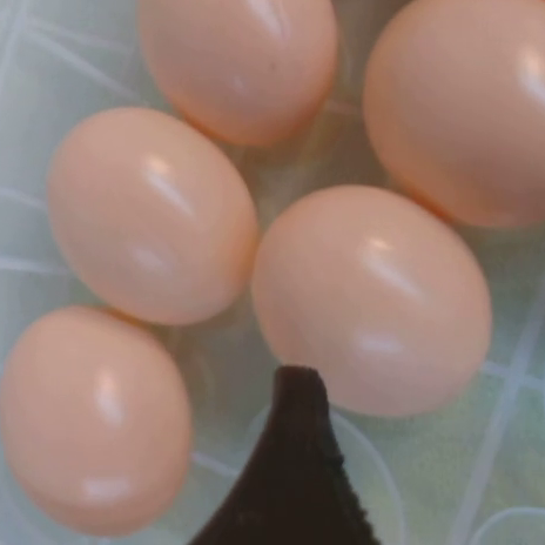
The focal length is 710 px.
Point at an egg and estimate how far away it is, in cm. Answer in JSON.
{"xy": [370, 300], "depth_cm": 12.6}
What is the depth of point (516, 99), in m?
0.120
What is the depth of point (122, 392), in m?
0.146
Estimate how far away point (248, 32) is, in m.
0.136
